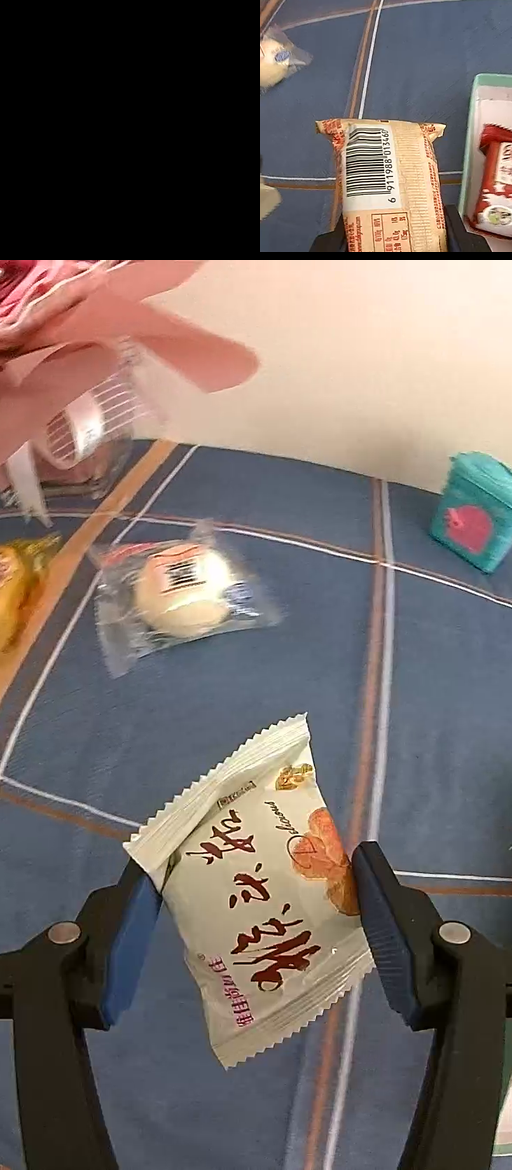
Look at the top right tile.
- How far should the jaws open to grab the barcode at pixel (369, 164) in millimetres?
- 16 millimetres
